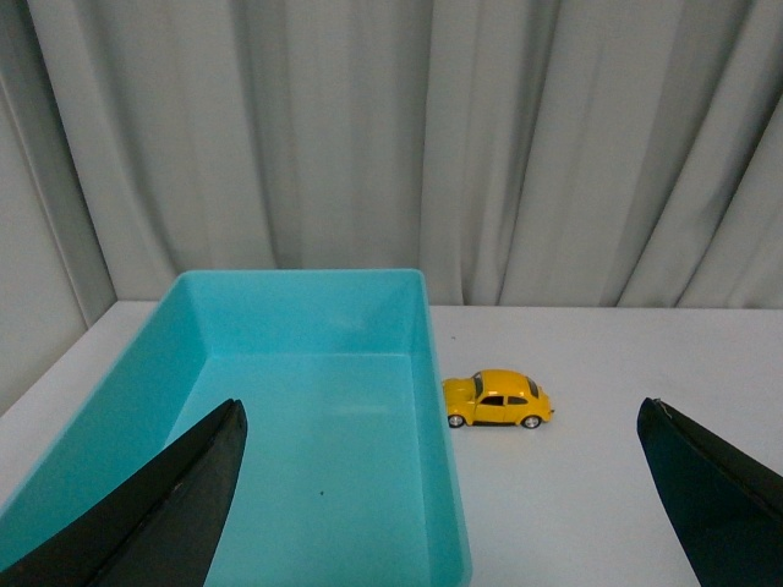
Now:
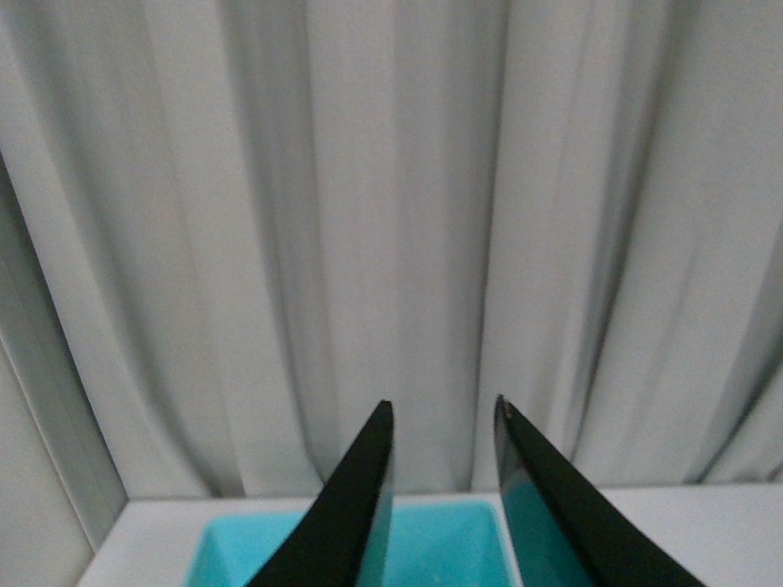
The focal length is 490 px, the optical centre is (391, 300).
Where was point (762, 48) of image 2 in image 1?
out of view
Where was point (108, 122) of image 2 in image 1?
out of view
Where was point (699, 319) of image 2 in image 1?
[605, 129]
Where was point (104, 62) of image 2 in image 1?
out of view
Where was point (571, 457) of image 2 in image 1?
[504, 274]
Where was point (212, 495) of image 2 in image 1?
hidden
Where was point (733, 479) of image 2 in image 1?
[643, 304]
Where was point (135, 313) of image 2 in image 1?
[124, 104]
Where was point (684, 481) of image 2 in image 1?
[601, 303]
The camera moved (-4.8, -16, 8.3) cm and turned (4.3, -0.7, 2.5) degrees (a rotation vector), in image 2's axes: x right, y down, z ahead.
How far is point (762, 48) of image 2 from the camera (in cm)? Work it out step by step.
In image 1: out of view, so can't triangulate
Depth by eye ~ 32.0 cm
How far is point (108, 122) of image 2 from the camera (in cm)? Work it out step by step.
In image 1: out of view, so can't triangulate
Depth by eye ~ 35.6 cm
